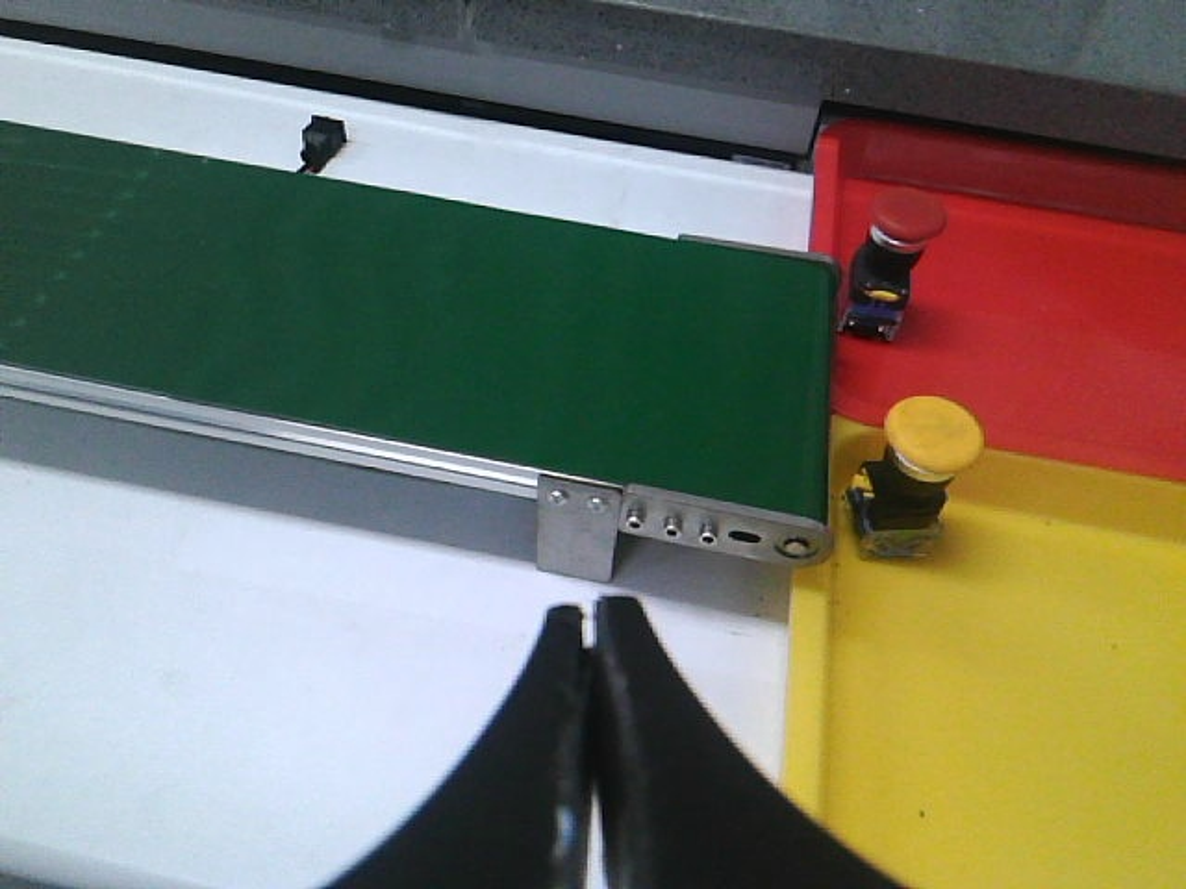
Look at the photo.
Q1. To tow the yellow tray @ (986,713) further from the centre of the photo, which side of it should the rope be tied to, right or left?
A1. right

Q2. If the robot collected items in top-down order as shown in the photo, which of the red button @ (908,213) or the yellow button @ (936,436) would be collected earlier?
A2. the red button

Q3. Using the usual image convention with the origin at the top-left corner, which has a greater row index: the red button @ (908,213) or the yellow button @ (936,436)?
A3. the yellow button

